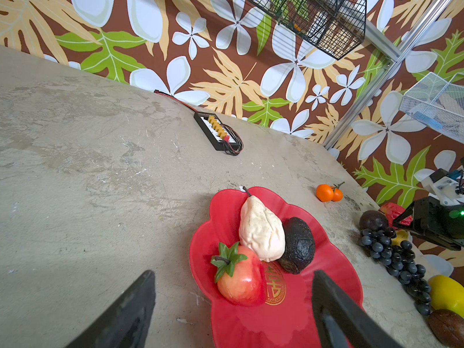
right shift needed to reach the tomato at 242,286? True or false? true
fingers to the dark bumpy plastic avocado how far Distance is 217 mm.
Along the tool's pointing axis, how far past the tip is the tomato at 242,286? 75 mm in the pointing direction.
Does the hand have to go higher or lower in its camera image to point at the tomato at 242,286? That's a move down.
